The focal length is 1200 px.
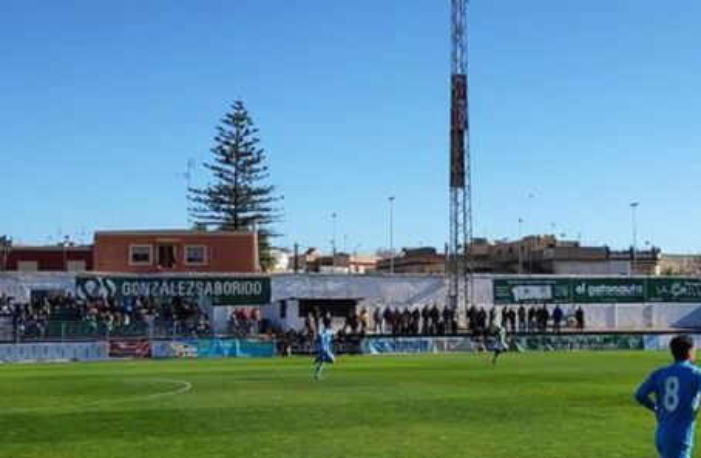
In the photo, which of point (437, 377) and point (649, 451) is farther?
point (437, 377)

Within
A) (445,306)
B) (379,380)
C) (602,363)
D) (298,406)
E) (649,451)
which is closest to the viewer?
(649,451)

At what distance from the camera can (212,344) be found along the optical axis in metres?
59.9

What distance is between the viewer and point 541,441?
67.9 ft

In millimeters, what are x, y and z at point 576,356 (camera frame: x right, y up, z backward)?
(10317, -5810, -55021)

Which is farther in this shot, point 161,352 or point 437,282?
point 437,282

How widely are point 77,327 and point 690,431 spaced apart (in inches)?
2008

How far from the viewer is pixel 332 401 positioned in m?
30.0

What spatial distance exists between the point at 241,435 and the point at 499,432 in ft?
15.5

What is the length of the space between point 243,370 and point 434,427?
2254 centimetres

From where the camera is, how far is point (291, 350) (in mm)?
60924

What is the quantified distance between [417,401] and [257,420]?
548 centimetres

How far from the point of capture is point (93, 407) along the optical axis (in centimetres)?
2920

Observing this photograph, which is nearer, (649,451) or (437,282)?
(649,451)

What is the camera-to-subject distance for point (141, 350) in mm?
59144

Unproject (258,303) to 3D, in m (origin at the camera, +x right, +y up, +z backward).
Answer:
(-5.32, -4.29, -71.58)

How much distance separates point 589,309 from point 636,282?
4.03 m

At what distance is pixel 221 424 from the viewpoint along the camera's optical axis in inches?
972

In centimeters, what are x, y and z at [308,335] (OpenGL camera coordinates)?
(-217, -553, -6402)

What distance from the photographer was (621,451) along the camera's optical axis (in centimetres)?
1928

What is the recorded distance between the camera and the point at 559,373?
4088 cm

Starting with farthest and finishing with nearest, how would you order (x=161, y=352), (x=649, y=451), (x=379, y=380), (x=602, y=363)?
(x=161, y=352), (x=602, y=363), (x=379, y=380), (x=649, y=451)

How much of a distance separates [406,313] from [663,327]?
61.0 ft
